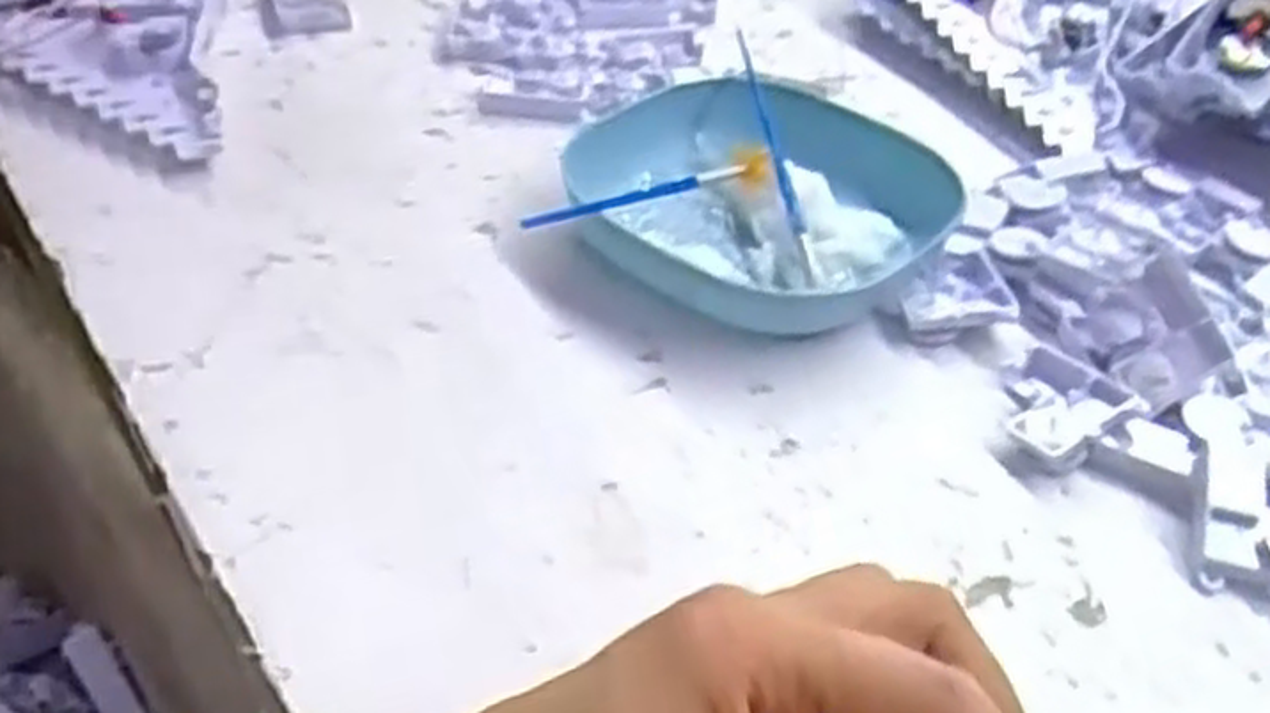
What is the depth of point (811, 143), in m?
0.511
